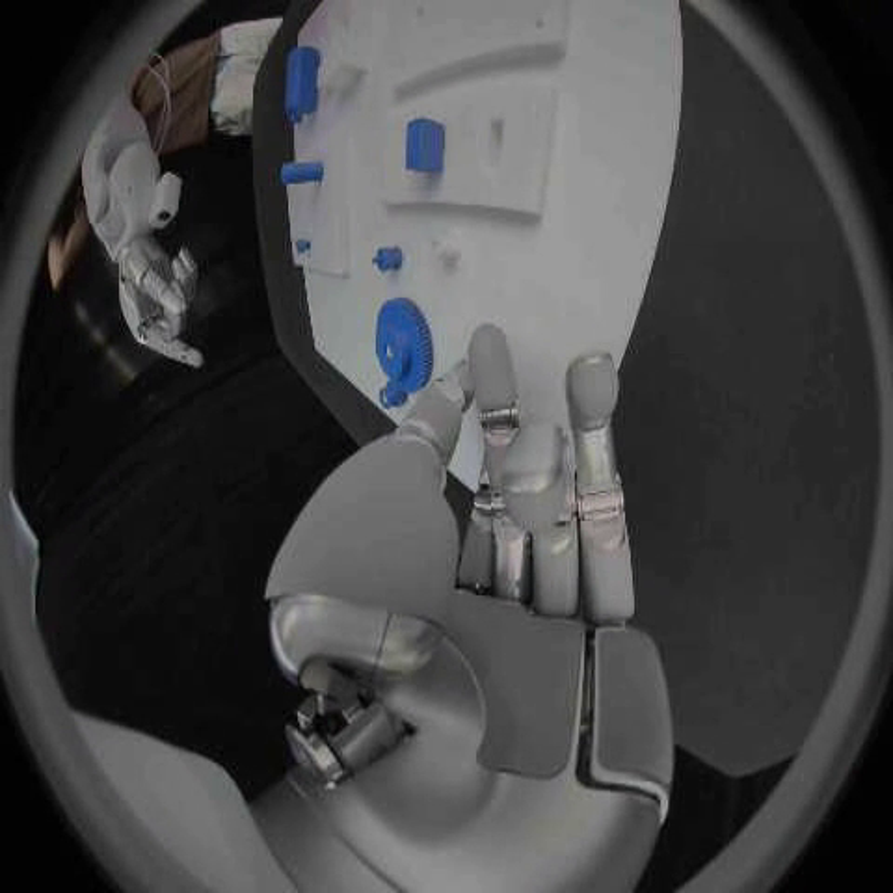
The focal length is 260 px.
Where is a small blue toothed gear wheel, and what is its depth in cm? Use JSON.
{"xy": [404, 345], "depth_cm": 17.3}
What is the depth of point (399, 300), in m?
0.17
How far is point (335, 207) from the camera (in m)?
0.17
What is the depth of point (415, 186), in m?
0.12
